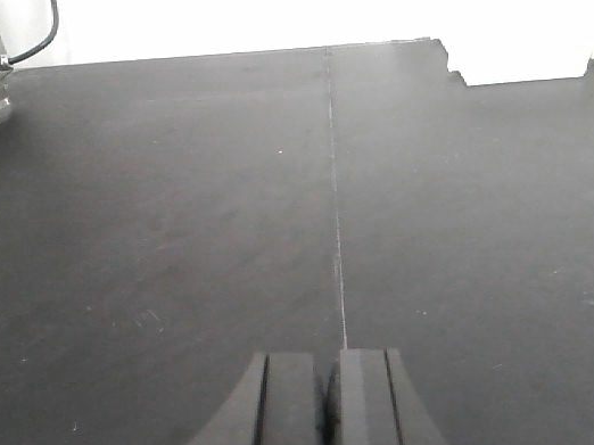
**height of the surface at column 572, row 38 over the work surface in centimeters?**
It's 4.5 centimeters up.

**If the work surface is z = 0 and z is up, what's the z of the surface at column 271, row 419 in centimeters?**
Its height is 15.0 centimeters.

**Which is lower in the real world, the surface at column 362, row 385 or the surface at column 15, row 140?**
The surface at column 15, row 140 is lower.

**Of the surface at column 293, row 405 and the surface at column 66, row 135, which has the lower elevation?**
It's the surface at column 66, row 135.

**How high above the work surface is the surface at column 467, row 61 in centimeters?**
Its height is 2.4 centimeters.

